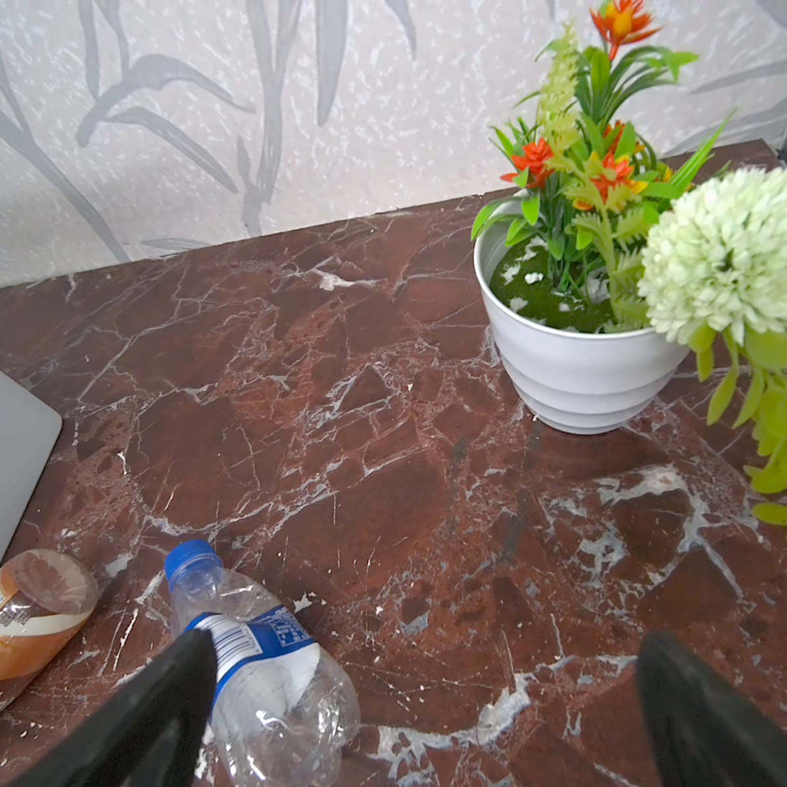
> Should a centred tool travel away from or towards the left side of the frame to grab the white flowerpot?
away from
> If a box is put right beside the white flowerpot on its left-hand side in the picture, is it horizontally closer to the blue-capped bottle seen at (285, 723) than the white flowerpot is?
yes
